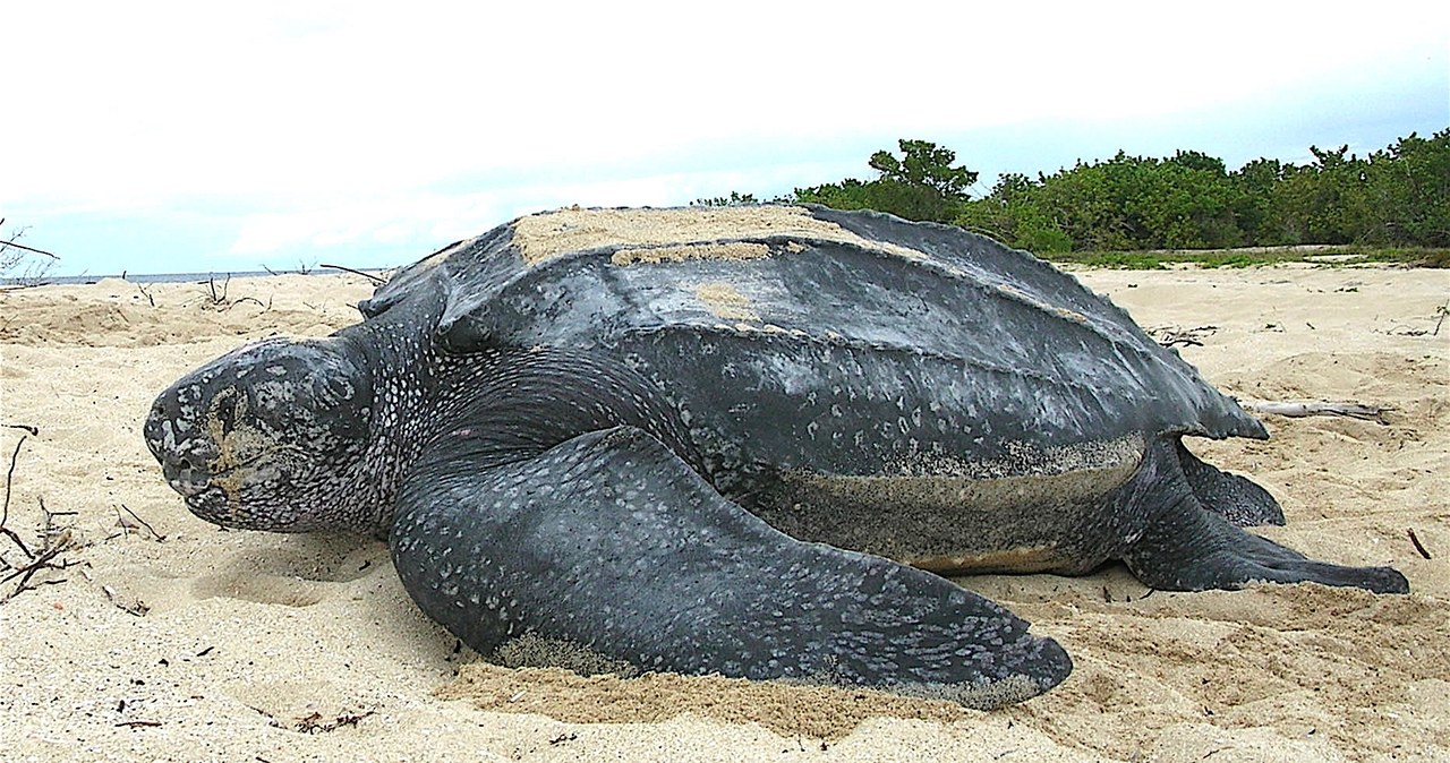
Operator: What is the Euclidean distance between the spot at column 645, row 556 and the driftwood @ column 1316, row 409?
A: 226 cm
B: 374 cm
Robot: A: 226 cm
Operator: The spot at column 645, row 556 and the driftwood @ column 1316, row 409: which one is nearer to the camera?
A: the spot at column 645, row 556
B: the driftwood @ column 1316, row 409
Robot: A: the spot at column 645, row 556
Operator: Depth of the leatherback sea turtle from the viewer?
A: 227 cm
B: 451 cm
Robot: A: 227 cm
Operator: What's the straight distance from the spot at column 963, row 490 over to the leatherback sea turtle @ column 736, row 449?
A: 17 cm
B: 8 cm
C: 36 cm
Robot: C: 36 cm
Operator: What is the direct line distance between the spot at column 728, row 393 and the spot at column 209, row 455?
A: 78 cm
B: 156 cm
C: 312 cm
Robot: A: 78 cm
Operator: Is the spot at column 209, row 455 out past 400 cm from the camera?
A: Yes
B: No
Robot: B: No
